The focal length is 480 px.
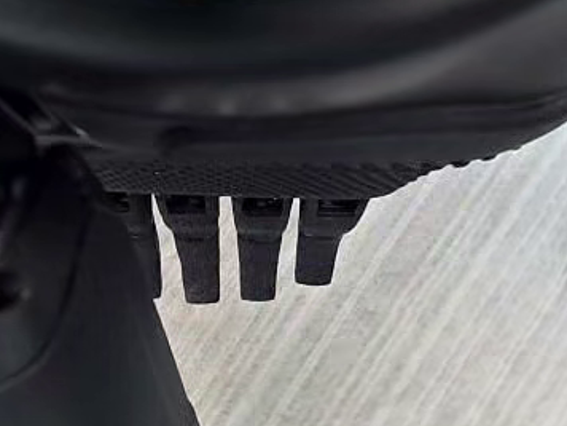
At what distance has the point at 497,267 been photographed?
594 mm

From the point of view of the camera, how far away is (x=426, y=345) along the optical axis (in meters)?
0.591

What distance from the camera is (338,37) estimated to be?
0.055 m

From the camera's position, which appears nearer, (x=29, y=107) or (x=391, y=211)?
(x=29, y=107)

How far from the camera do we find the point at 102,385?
53 mm

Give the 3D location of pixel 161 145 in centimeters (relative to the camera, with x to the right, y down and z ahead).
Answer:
(-1.6, -0.8, 6.1)

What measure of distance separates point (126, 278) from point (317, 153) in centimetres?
3.2

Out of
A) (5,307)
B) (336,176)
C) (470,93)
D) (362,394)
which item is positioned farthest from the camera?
(362,394)

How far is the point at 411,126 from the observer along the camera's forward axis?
6.8 centimetres

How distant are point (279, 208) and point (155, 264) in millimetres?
45

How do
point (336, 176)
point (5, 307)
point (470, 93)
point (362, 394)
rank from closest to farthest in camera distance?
point (5, 307), point (470, 93), point (336, 176), point (362, 394)

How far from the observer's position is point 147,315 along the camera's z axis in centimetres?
6.3

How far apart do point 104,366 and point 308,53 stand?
0.042 metres

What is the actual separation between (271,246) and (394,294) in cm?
50.1

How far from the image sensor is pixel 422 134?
0.069m

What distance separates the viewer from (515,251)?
594 mm

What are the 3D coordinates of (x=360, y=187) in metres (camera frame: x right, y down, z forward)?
(0.015, -0.005, 0.098)

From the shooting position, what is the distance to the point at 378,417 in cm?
58.0

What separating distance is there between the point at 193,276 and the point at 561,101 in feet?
0.402

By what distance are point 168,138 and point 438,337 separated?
1.929ft

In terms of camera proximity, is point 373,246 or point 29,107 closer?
point 29,107

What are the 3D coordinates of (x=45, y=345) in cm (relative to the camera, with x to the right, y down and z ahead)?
(-2.4, 1.3, 4.6)

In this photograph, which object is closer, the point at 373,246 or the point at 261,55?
the point at 261,55
